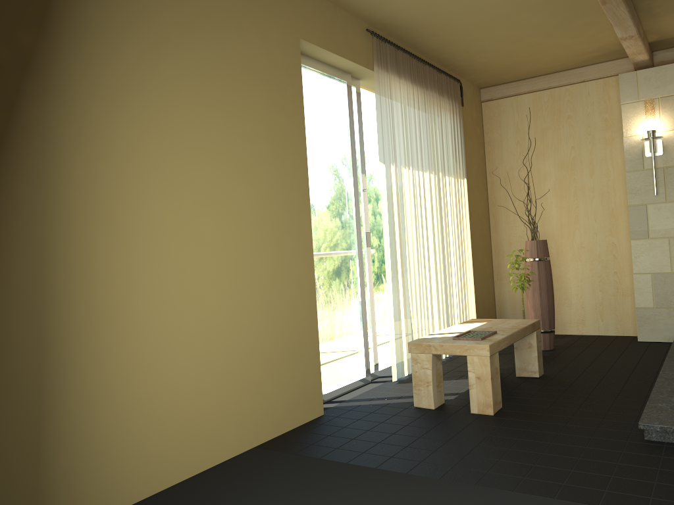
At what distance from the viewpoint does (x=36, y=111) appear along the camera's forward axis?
216cm

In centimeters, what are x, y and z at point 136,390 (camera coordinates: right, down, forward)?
(-84, 62, 245)

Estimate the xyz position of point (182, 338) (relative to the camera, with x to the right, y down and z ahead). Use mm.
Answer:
(-708, 438, 2677)

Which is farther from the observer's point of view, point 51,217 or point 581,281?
point 581,281

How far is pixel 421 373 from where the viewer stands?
3.55m

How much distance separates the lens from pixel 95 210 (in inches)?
92.2

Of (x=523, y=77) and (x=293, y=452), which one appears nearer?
(x=293, y=452)

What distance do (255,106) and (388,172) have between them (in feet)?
4.81

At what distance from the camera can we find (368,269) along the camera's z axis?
4481 mm

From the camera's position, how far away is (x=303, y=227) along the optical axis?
3501mm

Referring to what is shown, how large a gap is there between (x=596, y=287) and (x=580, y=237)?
0.52 metres

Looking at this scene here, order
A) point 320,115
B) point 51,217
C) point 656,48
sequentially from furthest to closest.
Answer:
point 656,48 → point 320,115 → point 51,217

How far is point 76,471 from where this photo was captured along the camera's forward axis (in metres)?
2.21

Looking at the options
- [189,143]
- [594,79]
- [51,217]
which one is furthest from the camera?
[594,79]

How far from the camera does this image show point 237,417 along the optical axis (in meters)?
2.94

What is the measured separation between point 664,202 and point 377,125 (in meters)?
2.75

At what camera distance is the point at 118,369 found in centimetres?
239

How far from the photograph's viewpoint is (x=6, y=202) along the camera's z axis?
2054 millimetres

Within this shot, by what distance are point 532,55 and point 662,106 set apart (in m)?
1.20

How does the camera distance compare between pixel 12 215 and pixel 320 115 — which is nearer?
pixel 12 215

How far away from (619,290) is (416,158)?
252cm

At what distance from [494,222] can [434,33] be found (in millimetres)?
2399

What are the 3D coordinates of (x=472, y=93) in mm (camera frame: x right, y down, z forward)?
(1429, -1585, 6136)
